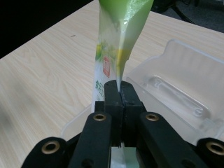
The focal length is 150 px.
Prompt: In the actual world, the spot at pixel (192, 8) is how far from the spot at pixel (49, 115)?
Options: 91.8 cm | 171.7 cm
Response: 171.7 cm

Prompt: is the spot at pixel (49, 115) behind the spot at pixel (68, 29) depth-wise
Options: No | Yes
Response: No

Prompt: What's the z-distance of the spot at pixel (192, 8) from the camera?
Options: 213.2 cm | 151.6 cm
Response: 151.6 cm

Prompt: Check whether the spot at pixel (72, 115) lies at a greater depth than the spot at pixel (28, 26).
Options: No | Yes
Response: No

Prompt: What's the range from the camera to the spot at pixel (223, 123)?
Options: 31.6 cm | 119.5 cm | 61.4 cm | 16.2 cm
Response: 16.2 cm

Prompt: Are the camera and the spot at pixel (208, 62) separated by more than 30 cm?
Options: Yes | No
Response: No

